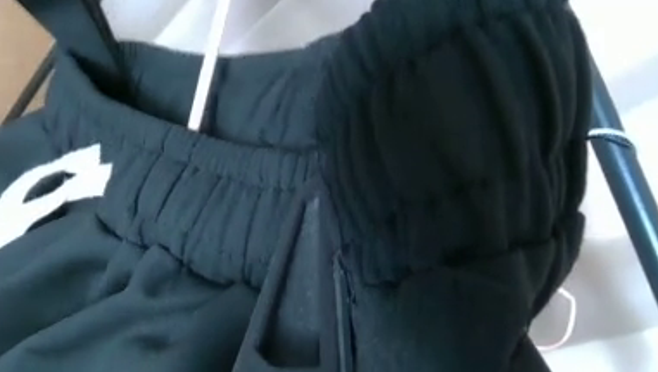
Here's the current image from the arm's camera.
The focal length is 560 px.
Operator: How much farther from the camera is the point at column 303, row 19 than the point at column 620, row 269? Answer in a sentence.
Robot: The front-to-back separation from the point at column 620, row 269 back to the point at column 303, row 19 is 32.8 centimetres.
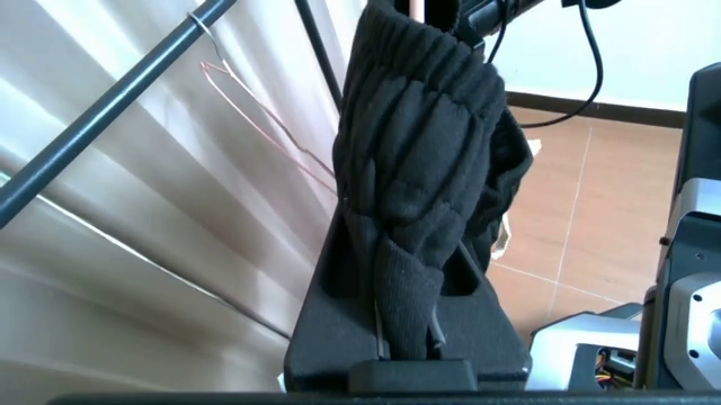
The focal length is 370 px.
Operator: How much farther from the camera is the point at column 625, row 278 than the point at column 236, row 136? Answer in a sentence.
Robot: The front-to-back separation from the point at column 236, row 136 back to the point at column 625, row 278 is 36.1 centimetres.
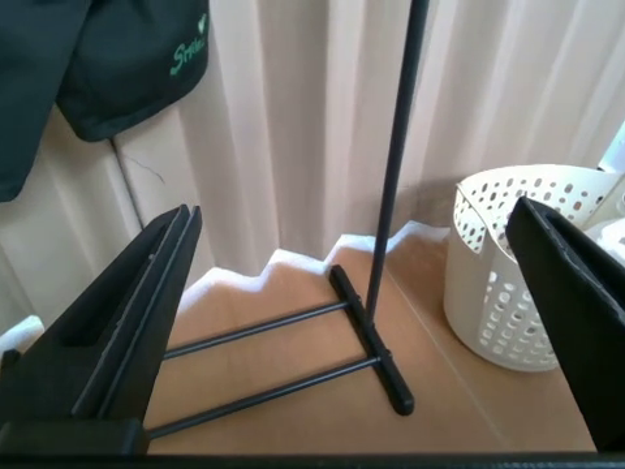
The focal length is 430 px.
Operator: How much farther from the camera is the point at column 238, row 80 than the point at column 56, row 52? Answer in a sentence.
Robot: The front-to-back separation from the point at column 56, row 52 back to the point at column 238, row 80 is 39.7 centimetres.
